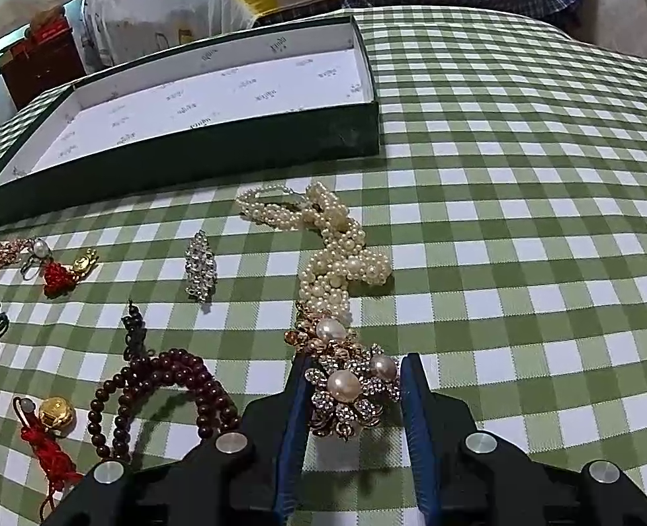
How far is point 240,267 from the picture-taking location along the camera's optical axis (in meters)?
0.19

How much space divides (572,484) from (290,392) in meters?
0.07

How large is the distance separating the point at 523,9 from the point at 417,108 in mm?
1101

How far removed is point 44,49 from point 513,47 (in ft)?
7.37

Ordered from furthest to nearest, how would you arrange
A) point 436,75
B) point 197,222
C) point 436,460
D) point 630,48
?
point 630,48, point 436,75, point 197,222, point 436,460

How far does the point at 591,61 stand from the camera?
329mm

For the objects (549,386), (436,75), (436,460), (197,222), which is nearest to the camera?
(436,460)

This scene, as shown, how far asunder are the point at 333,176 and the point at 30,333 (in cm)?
19.5

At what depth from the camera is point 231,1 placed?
55.4 centimetres

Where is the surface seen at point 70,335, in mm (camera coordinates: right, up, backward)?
(-130, -36, -177)

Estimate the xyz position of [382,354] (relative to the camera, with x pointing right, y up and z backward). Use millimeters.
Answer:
(18, -29, -125)

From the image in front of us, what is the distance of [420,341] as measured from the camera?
151 millimetres

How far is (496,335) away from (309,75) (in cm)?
27.9

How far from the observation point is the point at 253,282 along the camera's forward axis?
18.3 cm

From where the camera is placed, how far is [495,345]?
14.4 centimetres

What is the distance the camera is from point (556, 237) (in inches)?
6.88

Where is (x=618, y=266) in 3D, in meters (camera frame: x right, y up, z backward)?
(0.139, -0.002, -0.157)

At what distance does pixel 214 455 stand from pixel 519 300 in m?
0.13

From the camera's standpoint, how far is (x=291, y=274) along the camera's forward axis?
0.18 metres

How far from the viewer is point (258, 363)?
15.5 cm

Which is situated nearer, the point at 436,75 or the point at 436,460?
the point at 436,460

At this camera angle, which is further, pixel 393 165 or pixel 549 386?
pixel 393 165
